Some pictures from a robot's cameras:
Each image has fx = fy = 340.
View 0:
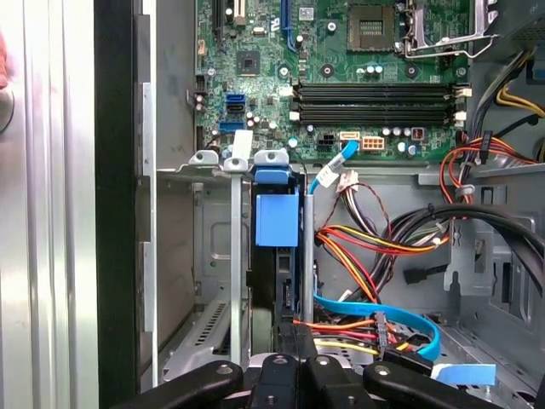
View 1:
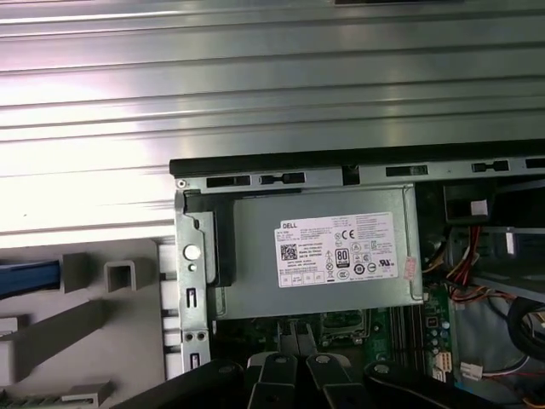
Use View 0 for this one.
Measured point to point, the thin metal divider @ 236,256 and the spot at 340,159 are 13 cm apart.
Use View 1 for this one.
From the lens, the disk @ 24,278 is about 28 cm away.
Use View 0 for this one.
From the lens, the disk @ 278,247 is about 18 cm away.
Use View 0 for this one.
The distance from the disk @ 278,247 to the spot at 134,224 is 7 cm.
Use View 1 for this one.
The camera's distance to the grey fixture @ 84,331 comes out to 32 cm.
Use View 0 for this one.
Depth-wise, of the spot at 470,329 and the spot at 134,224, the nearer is the spot at 134,224.
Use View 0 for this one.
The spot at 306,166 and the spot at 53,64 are 27 cm apart.
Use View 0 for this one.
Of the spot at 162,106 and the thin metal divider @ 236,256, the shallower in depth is the thin metal divider @ 236,256.
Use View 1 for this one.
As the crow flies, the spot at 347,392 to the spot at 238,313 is 13 cm.
